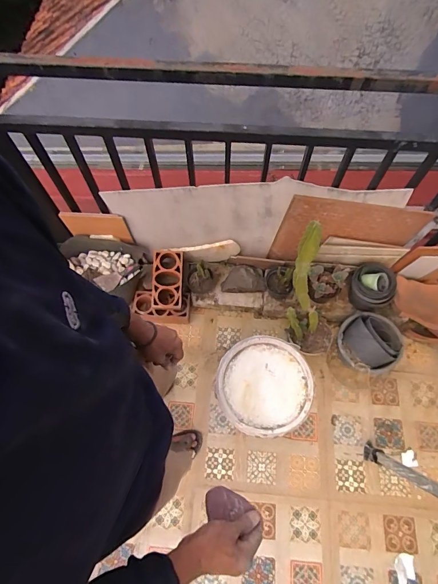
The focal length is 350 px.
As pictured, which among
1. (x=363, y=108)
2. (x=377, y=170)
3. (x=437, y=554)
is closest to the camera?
(x=377, y=170)

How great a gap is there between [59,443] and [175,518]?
1.236 metres

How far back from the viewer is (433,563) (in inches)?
47.61

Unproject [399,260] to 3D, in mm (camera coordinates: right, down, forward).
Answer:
(720, -124, 1404)

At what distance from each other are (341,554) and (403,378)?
0.693m

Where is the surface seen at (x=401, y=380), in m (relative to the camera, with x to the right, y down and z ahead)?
(0.759, 0.367, 1.467)

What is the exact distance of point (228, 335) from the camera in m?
1.557

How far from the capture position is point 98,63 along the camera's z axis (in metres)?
0.839

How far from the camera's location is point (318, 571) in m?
1.202

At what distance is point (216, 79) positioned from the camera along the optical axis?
0.835 m

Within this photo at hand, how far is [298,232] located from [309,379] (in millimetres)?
548

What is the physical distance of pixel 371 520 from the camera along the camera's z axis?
1.260 m

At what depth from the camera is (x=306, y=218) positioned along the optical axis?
1.270 m

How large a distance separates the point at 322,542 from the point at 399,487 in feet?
1.165

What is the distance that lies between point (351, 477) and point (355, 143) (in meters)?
1.166

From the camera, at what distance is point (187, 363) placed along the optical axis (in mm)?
1513

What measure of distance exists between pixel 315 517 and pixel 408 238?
42.07 inches

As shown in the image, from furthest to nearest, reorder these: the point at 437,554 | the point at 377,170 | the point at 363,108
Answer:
the point at 363,108 → the point at 437,554 → the point at 377,170

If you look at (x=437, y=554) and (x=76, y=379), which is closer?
(x=76, y=379)

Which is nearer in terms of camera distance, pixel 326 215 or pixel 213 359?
pixel 326 215

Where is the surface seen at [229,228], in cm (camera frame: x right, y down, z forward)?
(4.1, -24.8, 138.2)

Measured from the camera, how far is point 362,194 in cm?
114.1

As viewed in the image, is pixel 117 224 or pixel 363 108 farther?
pixel 363 108
